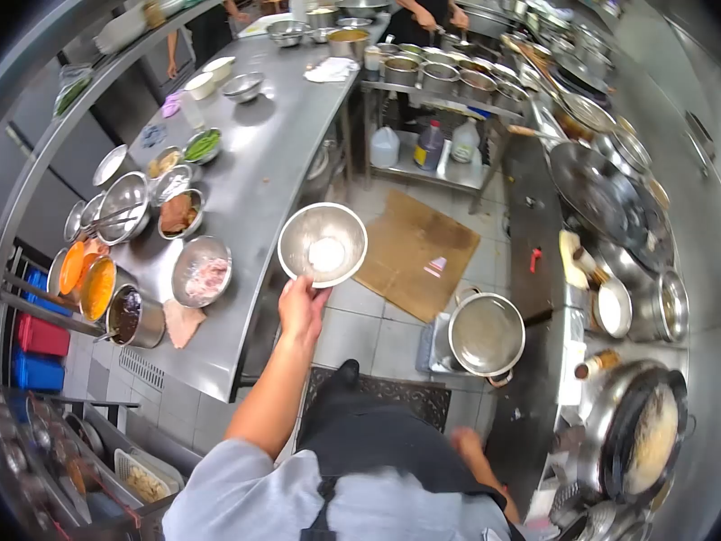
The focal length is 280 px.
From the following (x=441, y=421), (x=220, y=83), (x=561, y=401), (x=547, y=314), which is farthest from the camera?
(x=441, y=421)

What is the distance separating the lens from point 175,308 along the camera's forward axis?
1.856ft

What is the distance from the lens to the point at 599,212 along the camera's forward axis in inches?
27.34

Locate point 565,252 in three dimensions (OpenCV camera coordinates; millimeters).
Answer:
(627, -59, 677)

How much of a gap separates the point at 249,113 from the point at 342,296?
1013 millimetres

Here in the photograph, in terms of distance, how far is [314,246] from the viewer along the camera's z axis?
1.965 ft

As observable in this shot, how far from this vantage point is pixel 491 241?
1.547m

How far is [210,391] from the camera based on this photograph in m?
0.536

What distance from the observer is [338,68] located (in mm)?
888

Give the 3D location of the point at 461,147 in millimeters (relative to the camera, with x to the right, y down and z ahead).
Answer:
(574, -711, 1412)

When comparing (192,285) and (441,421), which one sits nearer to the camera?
(192,285)

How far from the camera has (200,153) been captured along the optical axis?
27.88 inches

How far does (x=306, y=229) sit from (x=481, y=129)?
1345 mm

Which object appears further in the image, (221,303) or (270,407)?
(221,303)

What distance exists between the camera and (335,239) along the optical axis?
600 millimetres

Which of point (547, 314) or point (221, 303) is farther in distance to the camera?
point (547, 314)

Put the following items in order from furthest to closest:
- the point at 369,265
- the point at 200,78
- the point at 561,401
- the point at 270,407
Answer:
the point at 369,265 > the point at 200,78 > the point at 561,401 > the point at 270,407

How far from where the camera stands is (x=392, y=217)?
1.637 m

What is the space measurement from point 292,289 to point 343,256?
0.162m

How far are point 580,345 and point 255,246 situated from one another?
2.980 feet

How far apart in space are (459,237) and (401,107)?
1.040 m

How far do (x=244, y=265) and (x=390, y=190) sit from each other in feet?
4.160

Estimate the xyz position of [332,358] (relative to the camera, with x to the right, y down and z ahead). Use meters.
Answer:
(-0.138, 0.431, 1.315)
